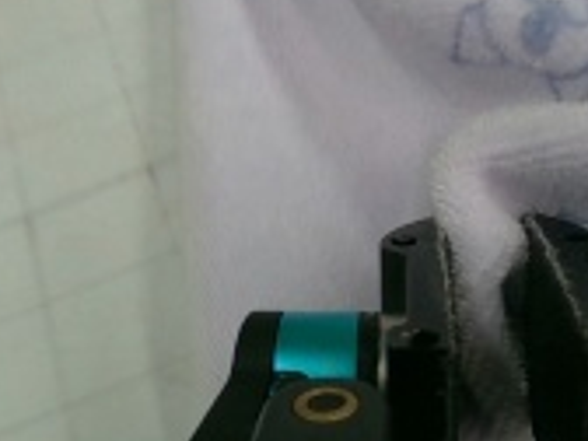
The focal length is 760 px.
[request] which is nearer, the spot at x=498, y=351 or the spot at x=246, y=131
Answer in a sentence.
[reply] The spot at x=498, y=351 is closer.
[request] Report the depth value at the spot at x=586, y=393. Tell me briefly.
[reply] 70 millimetres.
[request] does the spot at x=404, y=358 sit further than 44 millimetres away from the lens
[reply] Yes
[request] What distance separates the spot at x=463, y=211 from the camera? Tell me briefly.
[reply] Approximately 97 millimetres.
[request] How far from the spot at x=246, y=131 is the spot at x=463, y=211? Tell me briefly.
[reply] ~42 millimetres
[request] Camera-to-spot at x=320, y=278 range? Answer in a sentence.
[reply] It's roughly 107 millimetres from the lens.
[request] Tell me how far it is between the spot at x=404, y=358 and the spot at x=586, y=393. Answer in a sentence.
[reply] That's roughly 18 millimetres.
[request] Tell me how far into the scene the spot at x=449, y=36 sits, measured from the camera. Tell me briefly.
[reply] Close to 117 millimetres.
